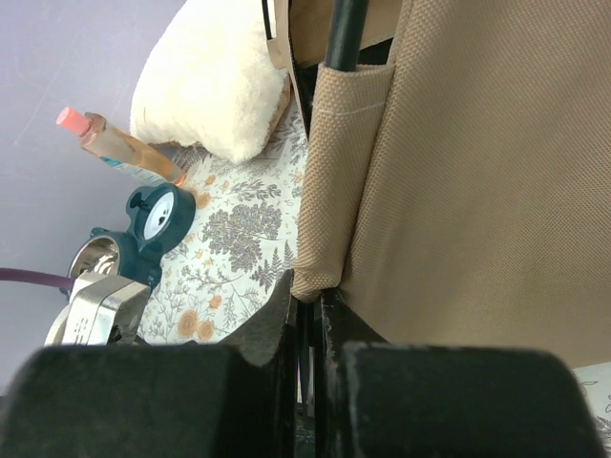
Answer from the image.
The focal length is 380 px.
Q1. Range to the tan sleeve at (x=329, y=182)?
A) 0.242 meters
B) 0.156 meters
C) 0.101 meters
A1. C

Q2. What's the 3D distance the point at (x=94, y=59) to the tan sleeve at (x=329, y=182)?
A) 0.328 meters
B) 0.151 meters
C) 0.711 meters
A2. C

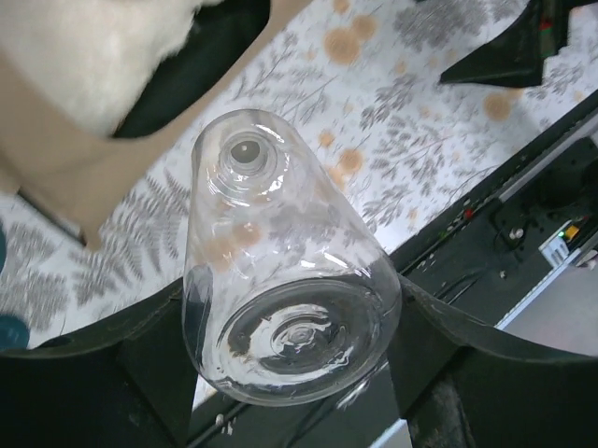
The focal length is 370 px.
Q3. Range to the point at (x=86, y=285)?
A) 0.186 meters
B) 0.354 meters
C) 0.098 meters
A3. B

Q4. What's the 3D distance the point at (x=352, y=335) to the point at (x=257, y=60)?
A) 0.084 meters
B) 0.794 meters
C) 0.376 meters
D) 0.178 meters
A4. C

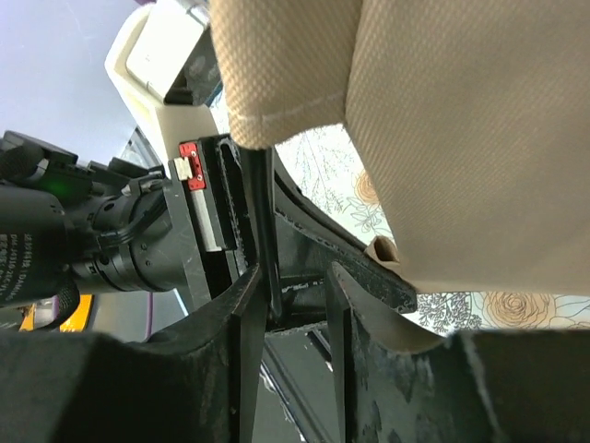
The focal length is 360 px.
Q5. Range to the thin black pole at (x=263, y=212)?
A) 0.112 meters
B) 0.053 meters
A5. A

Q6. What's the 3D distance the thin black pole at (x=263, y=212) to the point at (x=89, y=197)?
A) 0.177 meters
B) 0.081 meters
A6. A

